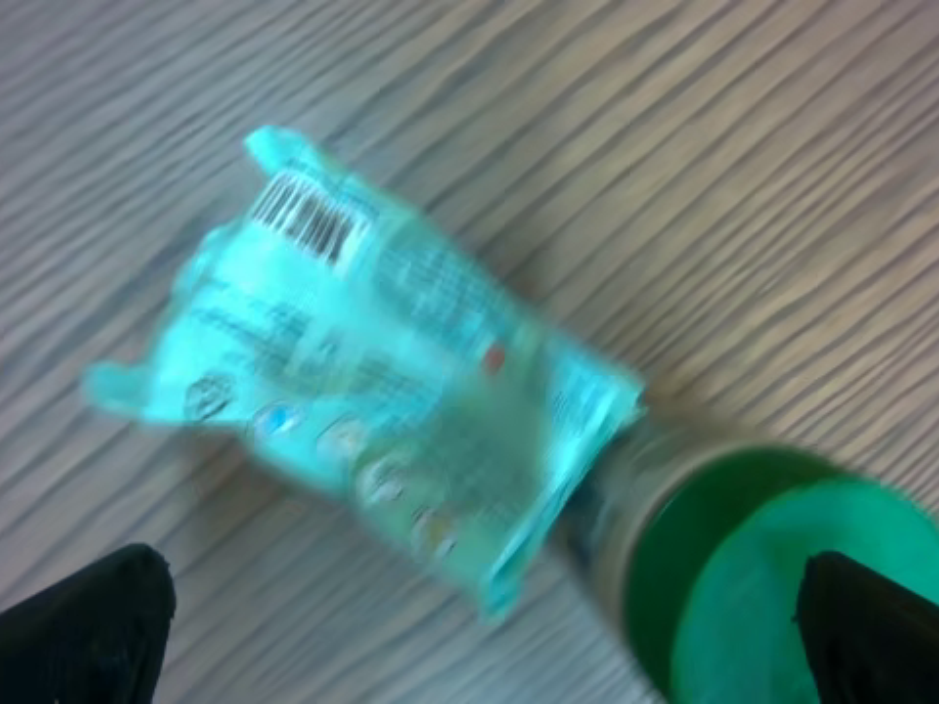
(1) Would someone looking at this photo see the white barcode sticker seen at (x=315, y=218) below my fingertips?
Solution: No.
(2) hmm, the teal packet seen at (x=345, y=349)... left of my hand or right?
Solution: Confirmed: left.
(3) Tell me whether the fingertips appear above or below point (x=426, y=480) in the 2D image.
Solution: The fingertips appear below point (x=426, y=480) in the 2D image.
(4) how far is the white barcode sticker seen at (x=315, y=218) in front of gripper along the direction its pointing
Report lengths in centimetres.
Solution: Looks like 7.7 centimetres.
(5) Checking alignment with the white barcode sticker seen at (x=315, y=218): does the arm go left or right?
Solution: Hmm, left.
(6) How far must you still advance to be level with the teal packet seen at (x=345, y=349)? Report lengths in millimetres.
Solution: 67 millimetres forward.
